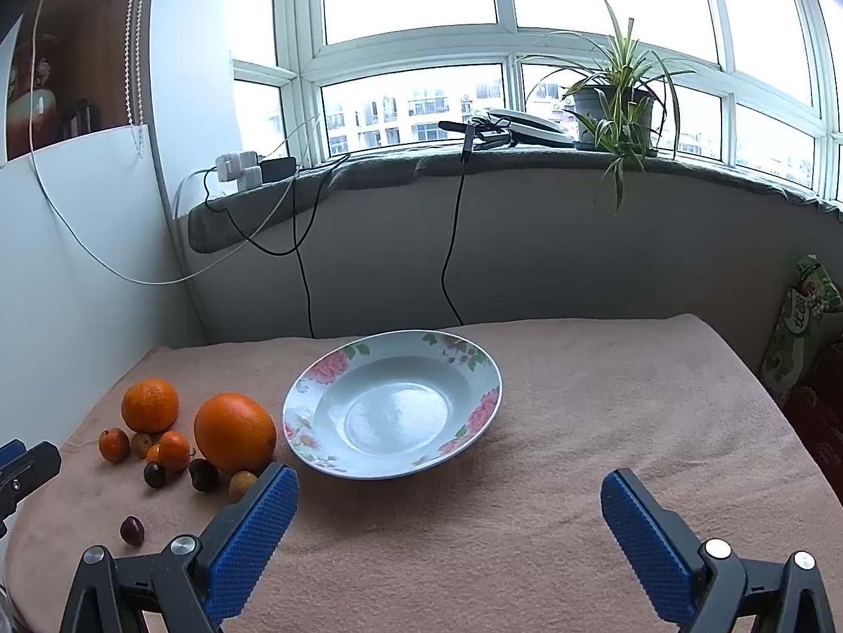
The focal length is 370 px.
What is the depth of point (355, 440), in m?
0.28
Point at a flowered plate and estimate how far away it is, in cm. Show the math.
Pixel: (393, 403)
Edge pixels: (285, 431), (500, 377)
Size in pixels = sqrt((500 - 285)^2 + (431 - 377)^2) = 222 px
True size ≈ 17.3 cm
Distance = focal length * true size / size in pixels = 370 * 17.3 / 222 = 28.8 cm
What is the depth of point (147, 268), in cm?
44.9
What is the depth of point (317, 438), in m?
0.27
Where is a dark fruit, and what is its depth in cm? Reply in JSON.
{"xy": [205, 476], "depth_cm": 23.9}
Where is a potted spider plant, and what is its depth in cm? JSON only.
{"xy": [621, 86], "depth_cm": 33.7}
